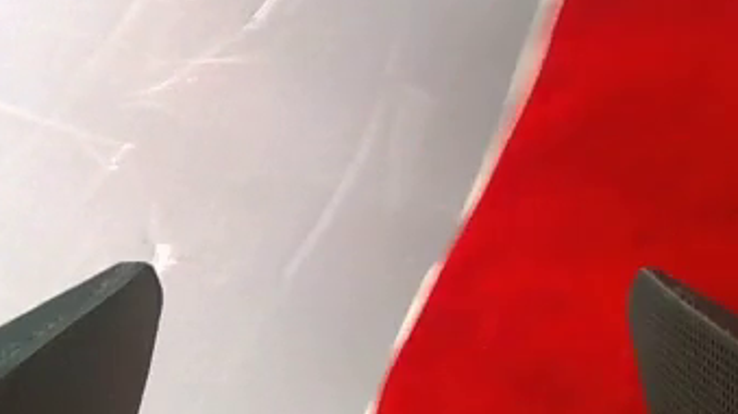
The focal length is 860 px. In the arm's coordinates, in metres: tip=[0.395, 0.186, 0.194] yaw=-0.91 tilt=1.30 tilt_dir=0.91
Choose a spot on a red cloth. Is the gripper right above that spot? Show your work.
Red cloth: at (712, 125)
Spot straight below the gripper: (609, 337)
Error right in the picture ~ 0.031 m
Error up in the picture ~ 0.048 m
Picture right, in the arm's axes = (cos(yaw), sin(yaw)) = (cos(-0.91), sin(-0.91)) = (0.614, -0.790)
Picture up, in the arm's axes = (-sin(yaw), cos(yaw)) = (0.790, 0.614)
Move = error right * picture right + error up * picture up = 0.031 * (0.614, -0.790) + 0.048 * (0.790, 0.614) = (0.057, 0.005) m
Target = tip + move = (0.395, 0.186) + (0.057, 0.005) = (0.452, 0.191) m
Length of the move = sqrt(0.057**2 + 0.005**2) = 0.057 m
Lined up (within 0.02 m)? 0.057 >= 0.02, so no
